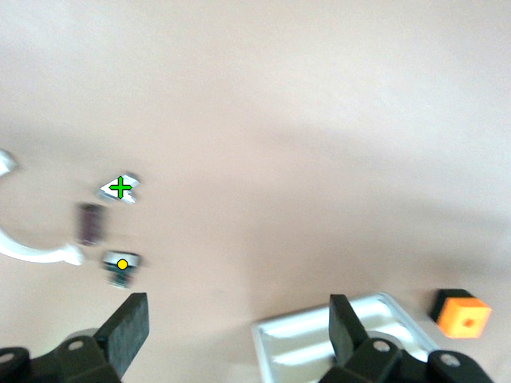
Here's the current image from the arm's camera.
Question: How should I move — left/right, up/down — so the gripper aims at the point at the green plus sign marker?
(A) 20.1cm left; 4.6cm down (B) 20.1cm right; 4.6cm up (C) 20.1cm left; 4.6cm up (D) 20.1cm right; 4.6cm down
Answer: (C)

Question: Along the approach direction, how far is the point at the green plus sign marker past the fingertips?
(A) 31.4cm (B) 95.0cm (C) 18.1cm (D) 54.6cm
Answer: (A)

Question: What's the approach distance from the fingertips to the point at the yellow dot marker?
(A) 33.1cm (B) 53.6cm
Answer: (A)

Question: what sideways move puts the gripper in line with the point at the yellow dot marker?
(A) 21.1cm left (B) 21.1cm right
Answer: (A)

